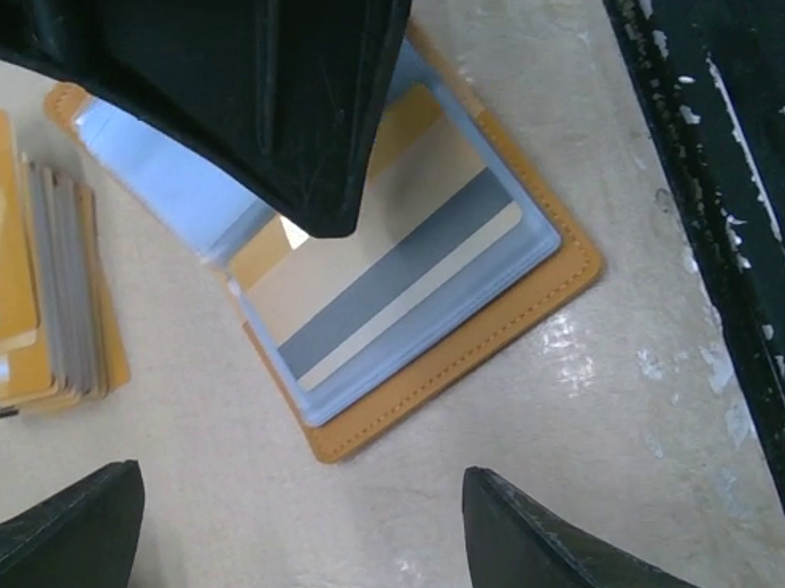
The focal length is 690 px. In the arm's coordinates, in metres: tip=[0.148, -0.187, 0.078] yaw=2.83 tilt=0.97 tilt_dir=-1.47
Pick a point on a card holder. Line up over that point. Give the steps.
Card holder: at (383, 353)
Where the gripper would land: (424, 459)
Gap right in the picture ≈ -0.009 m
Gap up in the picture ≈ 0.032 m
Picture right, in the arm's axes = (cos(yaw), sin(yaw)) = (cos(2.83), sin(2.83)) = (-0.952, 0.307)
Picture up, in the arm's axes = (-sin(yaw), cos(yaw)) = (-0.307, -0.952)
Move = gap right × picture right + gap up × picture up = -0.009 × (-0.952, 0.307) + 0.032 × (-0.307, -0.952) = (-0.001, -0.033) m
Goal = tip + move = (0.148, -0.187) + (-0.001, -0.033) = (0.147, -0.220) m
Length of the move = √((-0.001)² + (-0.033)²) = 0.033 m
Lined up before moving (within 0.02 m)? 0.033 ≥ 0.02, so no
